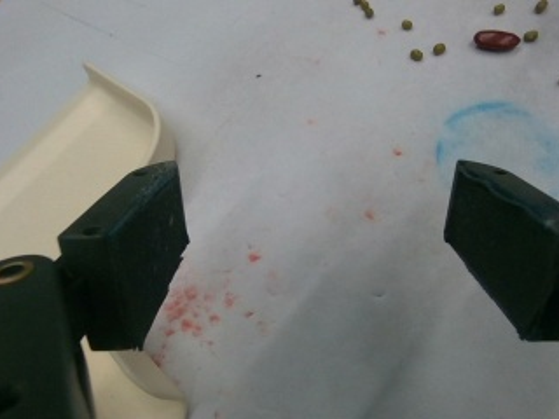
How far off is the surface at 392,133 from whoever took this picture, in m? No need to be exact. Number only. 0.15
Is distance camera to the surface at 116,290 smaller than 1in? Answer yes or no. no
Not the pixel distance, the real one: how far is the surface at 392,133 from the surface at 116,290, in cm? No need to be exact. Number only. 12
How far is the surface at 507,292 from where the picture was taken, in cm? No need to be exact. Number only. 8
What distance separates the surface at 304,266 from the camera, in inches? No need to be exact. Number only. 5
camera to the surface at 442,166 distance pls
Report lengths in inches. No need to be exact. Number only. 5
